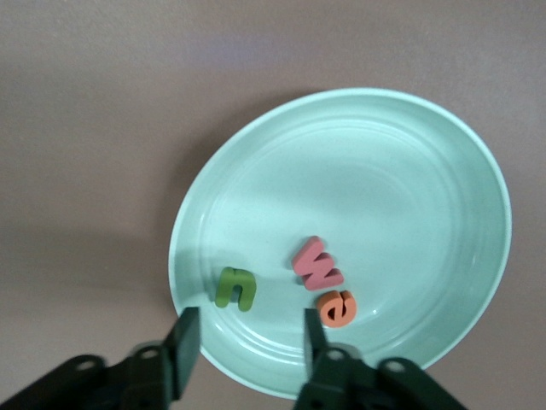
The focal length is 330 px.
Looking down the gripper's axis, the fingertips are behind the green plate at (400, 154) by 3.4 centimetres.
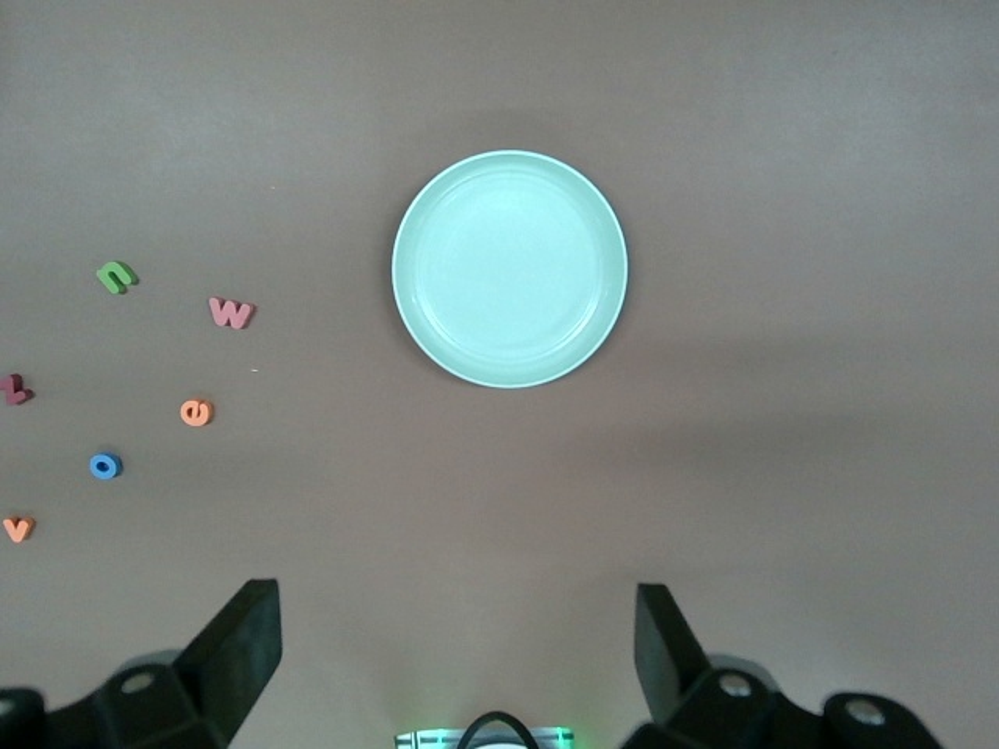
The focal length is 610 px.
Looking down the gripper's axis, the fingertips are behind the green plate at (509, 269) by 37.9 centimetres.
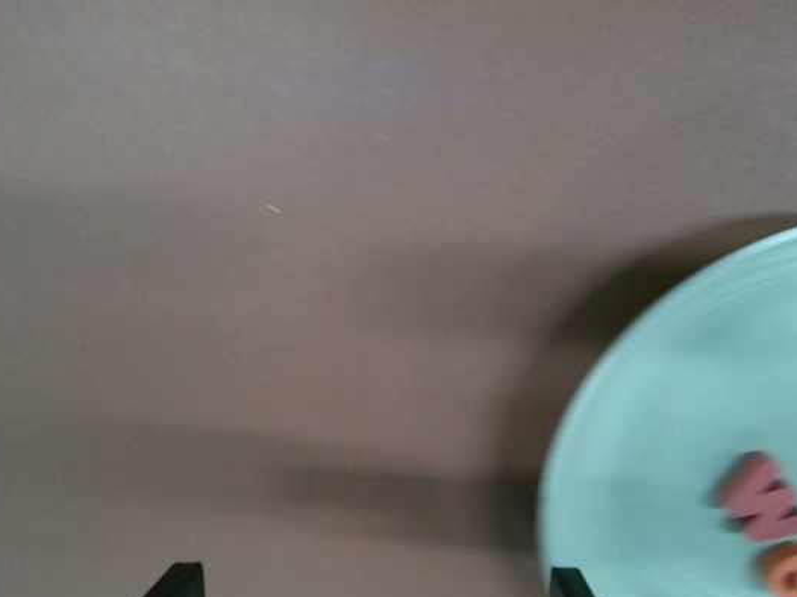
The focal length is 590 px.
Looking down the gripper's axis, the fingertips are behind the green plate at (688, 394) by 4.7 centimetres.
